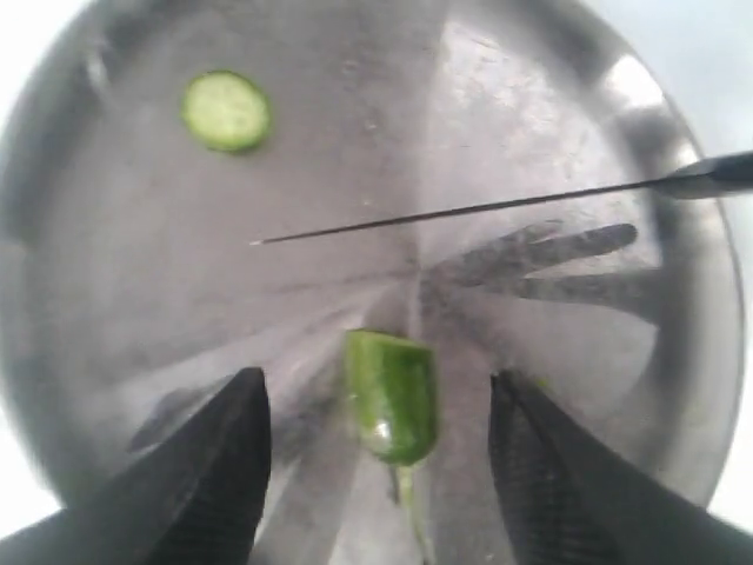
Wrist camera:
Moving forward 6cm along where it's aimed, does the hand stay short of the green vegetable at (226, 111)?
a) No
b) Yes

b)

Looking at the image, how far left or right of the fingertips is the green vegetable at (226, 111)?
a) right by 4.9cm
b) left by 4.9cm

b)

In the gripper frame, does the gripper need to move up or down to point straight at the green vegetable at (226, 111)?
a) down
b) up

b)

